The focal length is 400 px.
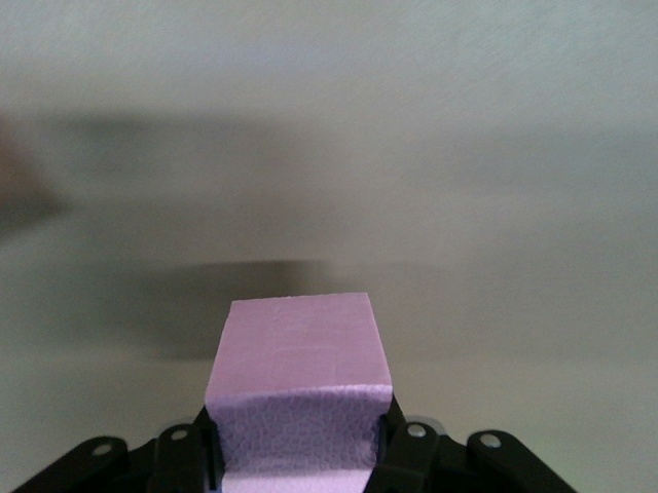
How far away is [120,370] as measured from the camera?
268 millimetres

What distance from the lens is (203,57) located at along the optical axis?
0.634ft

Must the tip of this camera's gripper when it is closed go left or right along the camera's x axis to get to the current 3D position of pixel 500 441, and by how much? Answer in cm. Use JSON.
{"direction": "right", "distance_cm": 5.6}

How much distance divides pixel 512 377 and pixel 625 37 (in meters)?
0.211

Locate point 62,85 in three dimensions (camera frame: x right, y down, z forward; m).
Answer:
(-0.135, -0.082, 0.197)

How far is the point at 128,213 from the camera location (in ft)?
0.736

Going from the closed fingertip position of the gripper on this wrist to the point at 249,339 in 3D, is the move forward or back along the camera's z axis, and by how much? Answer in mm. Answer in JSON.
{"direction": "back", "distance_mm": 21}

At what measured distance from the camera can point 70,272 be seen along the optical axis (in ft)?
0.782

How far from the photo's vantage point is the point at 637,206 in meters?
0.227

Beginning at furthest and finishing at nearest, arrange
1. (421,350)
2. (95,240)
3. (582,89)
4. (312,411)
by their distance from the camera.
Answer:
(421,350) > (95,240) > (582,89) > (312,411)

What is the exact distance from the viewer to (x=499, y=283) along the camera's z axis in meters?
0.246

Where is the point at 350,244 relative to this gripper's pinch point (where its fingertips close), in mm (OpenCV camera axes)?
(22, -62, 70)

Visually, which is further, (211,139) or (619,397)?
(619,397)

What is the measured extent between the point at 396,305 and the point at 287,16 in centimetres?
17.1

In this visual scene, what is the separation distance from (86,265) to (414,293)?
20.0 cm

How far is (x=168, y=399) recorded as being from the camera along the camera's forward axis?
27.8 centimetres

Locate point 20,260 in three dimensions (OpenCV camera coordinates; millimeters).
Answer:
(-186, 7, 235)

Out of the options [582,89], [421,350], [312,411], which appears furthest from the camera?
[421,350]

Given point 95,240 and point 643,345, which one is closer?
point 95,240

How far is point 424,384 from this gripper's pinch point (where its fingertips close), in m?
0.140

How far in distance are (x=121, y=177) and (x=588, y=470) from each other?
398 mm

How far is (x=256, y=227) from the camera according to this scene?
0.229 meters

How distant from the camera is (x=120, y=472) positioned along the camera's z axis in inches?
4.06

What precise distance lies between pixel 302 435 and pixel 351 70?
0.165m

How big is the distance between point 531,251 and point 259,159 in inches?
6.59

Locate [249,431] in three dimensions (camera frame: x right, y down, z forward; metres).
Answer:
(-0.025, 0.056, 0.120)
